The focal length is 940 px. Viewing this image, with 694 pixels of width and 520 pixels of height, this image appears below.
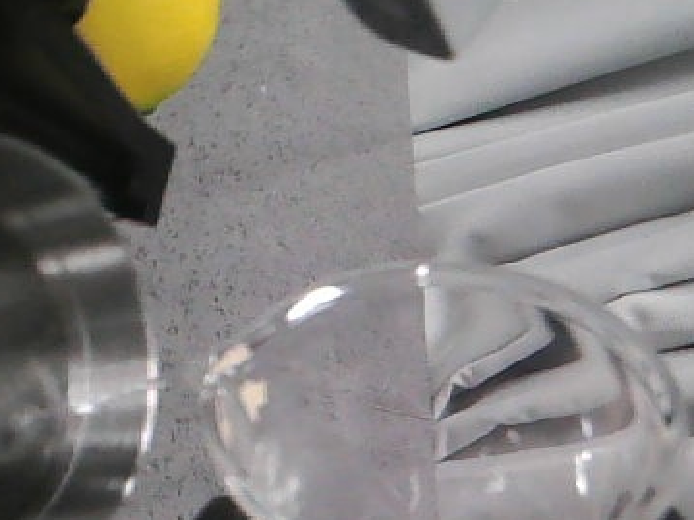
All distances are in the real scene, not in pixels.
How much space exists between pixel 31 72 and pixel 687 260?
467 mm

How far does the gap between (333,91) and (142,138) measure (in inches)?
15.30

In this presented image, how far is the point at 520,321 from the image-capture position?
114mm

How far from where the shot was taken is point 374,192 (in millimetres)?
602

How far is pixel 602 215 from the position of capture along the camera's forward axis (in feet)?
1.982

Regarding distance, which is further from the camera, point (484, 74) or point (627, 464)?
point (484, 74)

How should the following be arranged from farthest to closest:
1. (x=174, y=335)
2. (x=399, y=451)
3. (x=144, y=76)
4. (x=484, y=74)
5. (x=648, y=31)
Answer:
(x=484, y=74) → (x=648, y=31) → (x=174, y=335) → (x=144, y=76) → (x=399, y=451)

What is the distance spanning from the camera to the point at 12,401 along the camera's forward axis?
0.126 metres

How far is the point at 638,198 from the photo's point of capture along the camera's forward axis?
0.590m

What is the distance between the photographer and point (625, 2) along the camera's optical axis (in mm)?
620

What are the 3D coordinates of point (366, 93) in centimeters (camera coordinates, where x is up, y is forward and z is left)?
(10.7, 61.8, -1.3)

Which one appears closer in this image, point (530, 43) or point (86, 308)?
point (86, 308)

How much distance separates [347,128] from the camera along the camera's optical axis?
0.582m

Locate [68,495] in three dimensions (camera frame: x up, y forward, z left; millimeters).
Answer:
(-30, 122, 35)

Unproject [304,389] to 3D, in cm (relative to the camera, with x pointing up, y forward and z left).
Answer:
(-1.6, 11.4, 0.5)

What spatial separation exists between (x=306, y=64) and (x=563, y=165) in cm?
18.0

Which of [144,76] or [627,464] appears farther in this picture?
[144,76]

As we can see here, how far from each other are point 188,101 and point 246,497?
0.354 meters

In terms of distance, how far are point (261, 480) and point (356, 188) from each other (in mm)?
478

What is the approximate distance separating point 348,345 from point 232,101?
369 mm

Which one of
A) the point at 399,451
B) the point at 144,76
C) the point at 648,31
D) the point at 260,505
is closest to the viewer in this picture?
the point at 260,505

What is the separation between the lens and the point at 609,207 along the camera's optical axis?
1.964 ft

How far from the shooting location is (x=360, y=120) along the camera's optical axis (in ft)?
1.973
